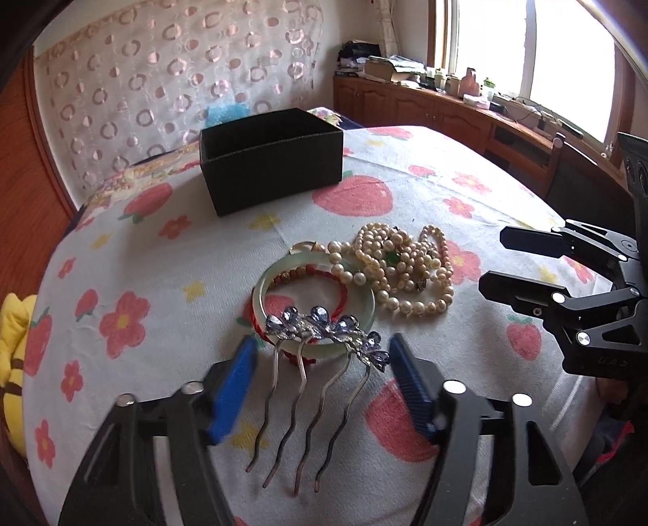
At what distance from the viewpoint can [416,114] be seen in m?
1.242

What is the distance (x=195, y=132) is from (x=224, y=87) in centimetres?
43.5

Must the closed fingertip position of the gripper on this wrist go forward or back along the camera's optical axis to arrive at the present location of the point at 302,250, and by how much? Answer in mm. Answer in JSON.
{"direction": "forward", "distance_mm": 48}

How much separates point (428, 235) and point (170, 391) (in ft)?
0.707

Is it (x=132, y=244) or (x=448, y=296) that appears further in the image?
(x=132, y=244)

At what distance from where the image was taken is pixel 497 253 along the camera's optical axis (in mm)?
178

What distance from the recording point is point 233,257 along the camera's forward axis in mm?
177

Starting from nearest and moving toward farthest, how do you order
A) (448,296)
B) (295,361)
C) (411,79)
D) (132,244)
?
(295,361), (448,296), (132,244), (411,79)

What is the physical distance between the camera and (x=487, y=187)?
251mm

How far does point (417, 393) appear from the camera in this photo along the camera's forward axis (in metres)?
0.076

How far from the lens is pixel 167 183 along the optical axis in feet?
0.881

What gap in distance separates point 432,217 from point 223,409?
0.213 meters

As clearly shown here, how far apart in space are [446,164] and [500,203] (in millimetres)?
95

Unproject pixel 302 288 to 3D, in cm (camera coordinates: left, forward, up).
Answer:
(1.3, 15.8, -0.8)

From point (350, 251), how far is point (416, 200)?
4.45 inches

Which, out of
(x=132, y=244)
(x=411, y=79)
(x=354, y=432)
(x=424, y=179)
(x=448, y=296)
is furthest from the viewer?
(x=411, y=79)

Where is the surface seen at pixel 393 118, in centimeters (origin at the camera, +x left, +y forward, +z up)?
(-48.0, 142.6, 108.4)

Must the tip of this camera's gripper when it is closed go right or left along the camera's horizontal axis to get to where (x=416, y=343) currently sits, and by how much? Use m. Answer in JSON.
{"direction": "right", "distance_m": 0.053}

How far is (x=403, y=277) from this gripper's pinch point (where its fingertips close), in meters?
0.065

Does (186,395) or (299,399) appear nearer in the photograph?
(186,395)

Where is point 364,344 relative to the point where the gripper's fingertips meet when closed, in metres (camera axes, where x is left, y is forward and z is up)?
(-0.019, -0.019, 0.003)

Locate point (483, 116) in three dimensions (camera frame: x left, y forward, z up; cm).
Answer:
(-80.1, 86.6, 79.5)

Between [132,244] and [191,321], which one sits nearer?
[191,321]

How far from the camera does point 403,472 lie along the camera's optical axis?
87mm

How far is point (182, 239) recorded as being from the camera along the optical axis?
0.193 meters

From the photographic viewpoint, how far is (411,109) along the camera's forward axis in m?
1.252

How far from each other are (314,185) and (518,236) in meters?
0.186
